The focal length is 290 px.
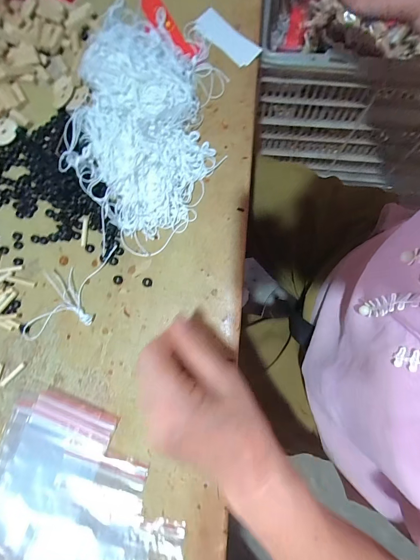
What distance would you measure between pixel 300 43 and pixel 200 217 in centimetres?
40.6

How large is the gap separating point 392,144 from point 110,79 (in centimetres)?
54.7

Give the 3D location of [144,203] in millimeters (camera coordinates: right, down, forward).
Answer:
(-69, -80, 306)

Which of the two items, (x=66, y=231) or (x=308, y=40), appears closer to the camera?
(x=66, y=231)

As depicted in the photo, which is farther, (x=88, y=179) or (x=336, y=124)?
(x=336, y=124)

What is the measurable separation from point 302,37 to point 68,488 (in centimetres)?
69.8

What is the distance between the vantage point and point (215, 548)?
0.865ft

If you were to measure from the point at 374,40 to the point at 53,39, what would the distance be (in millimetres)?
475

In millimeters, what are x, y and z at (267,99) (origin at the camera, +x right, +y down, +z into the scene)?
(99, -311, 504)

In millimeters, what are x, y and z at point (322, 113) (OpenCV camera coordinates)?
(203, -302, 532)

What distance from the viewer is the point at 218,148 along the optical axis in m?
0.322

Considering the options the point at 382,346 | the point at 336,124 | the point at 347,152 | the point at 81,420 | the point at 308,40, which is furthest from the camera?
the point at 347,152

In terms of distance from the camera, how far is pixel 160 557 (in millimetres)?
266

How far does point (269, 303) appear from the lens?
3.566ft

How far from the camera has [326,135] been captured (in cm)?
59.3

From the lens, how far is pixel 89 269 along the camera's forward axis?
0.319m

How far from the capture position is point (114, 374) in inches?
11.72

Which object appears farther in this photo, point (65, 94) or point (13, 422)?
point (65, 94)

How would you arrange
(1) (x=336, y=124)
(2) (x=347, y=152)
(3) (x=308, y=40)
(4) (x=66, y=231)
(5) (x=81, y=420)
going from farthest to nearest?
(2) (x=347, y=152) → (1) (x=336, y=124) → (3) (x=308, y=40) → (4) (x=66, y=231) → (5) (x=81, y=420)

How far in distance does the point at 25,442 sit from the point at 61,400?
0.172ft

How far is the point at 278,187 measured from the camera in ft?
1.560

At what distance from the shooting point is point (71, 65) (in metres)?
0.345

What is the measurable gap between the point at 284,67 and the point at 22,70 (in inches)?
13.82
